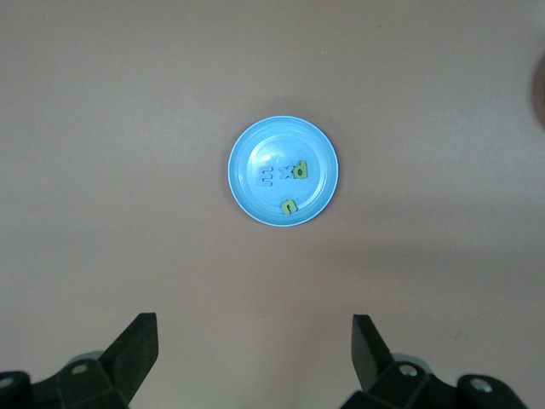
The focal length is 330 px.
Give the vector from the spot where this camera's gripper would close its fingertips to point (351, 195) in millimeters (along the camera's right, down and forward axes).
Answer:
(153, -86, 457)

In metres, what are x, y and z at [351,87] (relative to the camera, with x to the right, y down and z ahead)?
(0.138, -0.219, 0.596)

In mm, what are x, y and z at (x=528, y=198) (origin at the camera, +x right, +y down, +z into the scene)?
(470, -19, 607)

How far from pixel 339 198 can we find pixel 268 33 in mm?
326

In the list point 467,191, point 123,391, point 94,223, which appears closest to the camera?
point 123,391

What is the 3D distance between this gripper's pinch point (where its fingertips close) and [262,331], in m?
0.534

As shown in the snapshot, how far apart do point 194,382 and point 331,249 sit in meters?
0.401

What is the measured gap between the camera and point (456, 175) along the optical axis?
0.608 meters

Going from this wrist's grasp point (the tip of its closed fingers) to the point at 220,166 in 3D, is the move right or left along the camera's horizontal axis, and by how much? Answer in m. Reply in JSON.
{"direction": "left", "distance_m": 0.092}

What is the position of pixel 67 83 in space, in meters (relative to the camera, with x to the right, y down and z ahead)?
(-0.391, -0.236, 0.616)

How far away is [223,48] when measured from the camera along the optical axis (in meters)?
0.595

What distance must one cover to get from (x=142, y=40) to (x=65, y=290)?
51.6cm

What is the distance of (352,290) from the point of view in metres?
0.645

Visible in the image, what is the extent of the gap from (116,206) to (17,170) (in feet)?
0.680

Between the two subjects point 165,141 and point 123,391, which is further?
point 165,141

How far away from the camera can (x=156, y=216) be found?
2.109ft

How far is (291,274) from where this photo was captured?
0.646 metres

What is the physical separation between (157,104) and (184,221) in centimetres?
22.5

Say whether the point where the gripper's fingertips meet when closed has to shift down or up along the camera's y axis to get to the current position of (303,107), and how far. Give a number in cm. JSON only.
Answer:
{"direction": "up", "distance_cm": 24.6}

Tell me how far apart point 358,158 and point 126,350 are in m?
0.554

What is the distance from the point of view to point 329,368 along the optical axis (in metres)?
0.669

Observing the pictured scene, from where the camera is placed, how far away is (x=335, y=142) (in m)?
0.610

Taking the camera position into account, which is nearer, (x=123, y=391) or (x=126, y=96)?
(x=123, y=391)

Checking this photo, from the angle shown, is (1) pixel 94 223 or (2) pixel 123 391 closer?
(2) pixel 123 391

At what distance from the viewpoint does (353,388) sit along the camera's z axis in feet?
2.206

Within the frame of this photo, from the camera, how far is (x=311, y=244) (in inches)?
25.08

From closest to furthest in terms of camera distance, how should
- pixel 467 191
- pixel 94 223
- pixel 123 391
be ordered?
pixel 123 391
pixel 467 191
pixel 94 223
